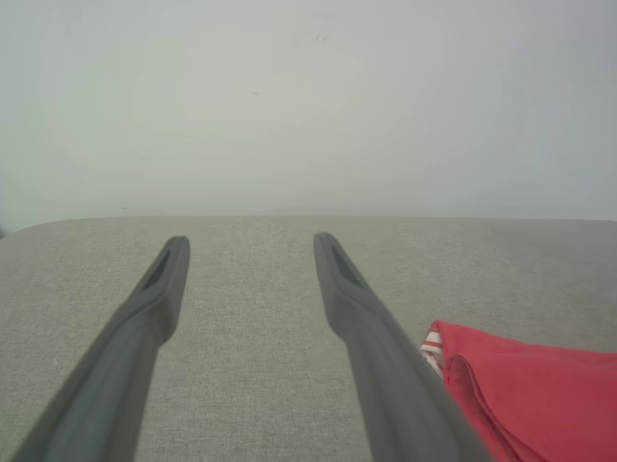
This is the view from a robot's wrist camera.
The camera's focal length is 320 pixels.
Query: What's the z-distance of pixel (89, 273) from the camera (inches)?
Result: 12.7 inches
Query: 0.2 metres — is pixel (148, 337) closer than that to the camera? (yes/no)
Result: yes
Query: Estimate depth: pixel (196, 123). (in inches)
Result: 21.7 inches
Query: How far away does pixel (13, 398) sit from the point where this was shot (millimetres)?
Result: 202 millimetres
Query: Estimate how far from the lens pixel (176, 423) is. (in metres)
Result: 0.207 metres
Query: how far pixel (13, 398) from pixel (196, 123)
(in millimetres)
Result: 477 millimetres
